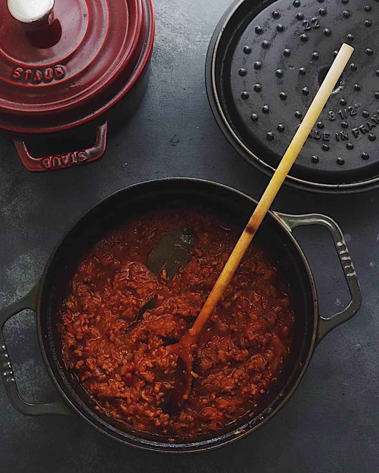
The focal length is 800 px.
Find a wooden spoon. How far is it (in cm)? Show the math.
Position in the image: (248, 234)
Edge pixels: (166, 409), (345, 46)
Apparent size = √((345 - 166)² + (409 - 46)²) = 405 px
Physical size ≈ 32.6 cm
Distance from the camera = focal length × physical size / apparent size = 800 × 32.6 / 405 = 64.4 cm
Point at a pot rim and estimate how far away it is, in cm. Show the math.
Position in the image: (214, 440)
Edge pixels: (181, 453), (183, 177)
Apparent size = √((183 - 181)² + (453 - 177)²) = 276 px
Physical size ≈ 22.4 cm
Distance from the camera = focal length × physical size / apparent size = 800 × 22.4 / 276 = 64.9 cm
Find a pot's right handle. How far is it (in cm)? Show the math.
Position in the image: (344, 264)
Edge pixels: (314, 213), (347, 319)
Apparent size = √((347 - 314)² + (319 - 213)²) = 111 px
Physical size ≈ 8.9 cm
Distance from the camera = focal length × physical size / apparent size = 800 × 8.9 / 111 = 64.1 cm
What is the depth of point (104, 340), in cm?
69.5
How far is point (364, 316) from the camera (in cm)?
73.7
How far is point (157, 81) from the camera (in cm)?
75.3
